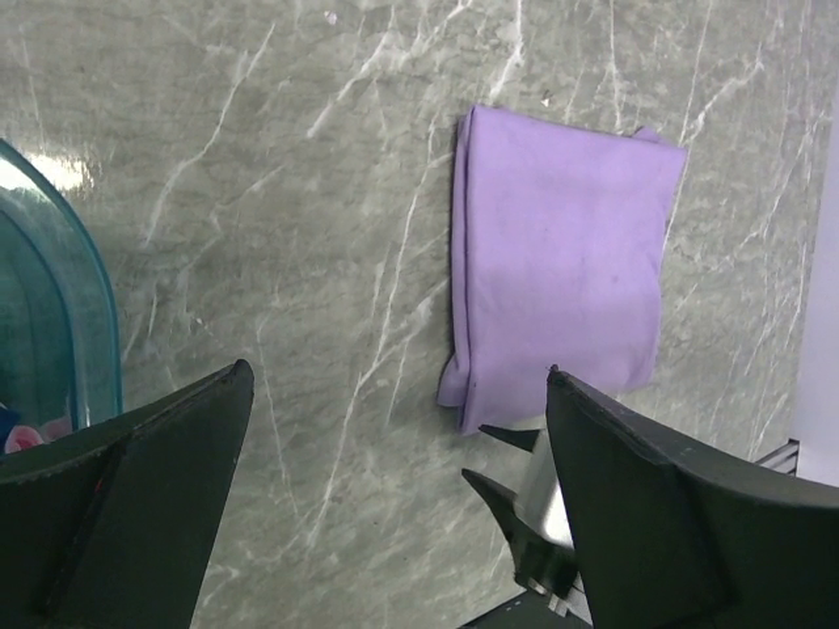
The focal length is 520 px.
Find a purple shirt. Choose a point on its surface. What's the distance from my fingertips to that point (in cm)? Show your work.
Where the fingertips would meet: pixel (397, 378), depth ~ 14.9 cm
Purple shirt: pixel (557, 262), depth ~ 38.8 cm
Forward = object depth - fingertip depth = 38.8 - 14.9 = 23.9 cm
Right of the fingertips ~ 11.2 cm
Down from the fingertips ~ -5.9 cm
Straight-line distance = sqrt(forward**2 + right**2 + down**2) = sqrt(23.9**2 + 11.2**2 + (-5.9)**2) = 27.0 cm
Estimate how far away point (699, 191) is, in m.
0.532
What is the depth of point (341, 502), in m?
0.329
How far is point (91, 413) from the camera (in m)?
0.173
